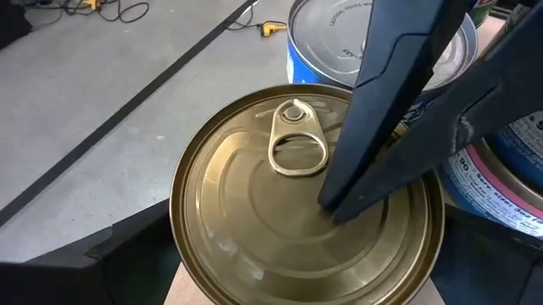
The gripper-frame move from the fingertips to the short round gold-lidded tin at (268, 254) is 1.2 centimeters left, 0.2 centimeters down and 2.8 centimeters back.
